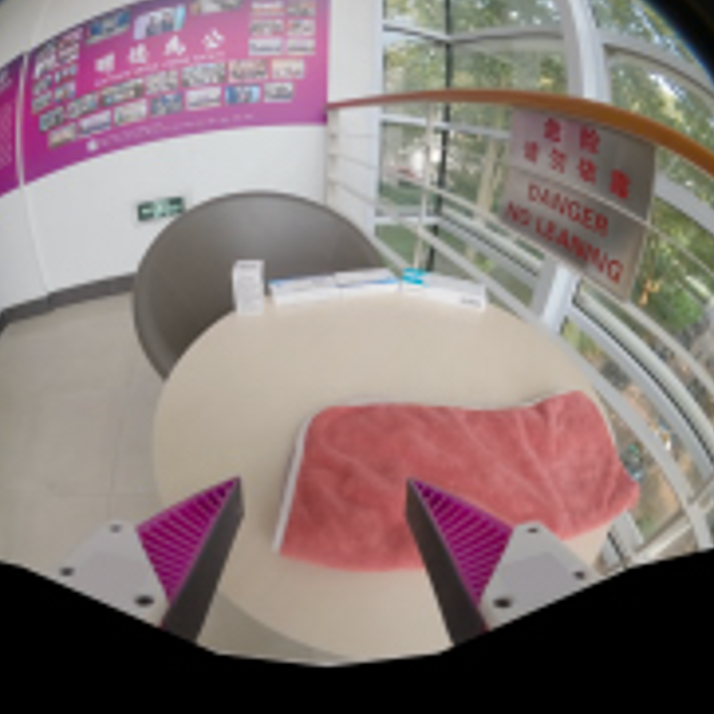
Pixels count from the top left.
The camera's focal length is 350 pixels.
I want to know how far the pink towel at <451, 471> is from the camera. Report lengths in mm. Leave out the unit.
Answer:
284
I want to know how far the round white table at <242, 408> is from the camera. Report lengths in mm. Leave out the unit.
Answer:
364
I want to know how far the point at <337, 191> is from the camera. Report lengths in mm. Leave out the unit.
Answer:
2150
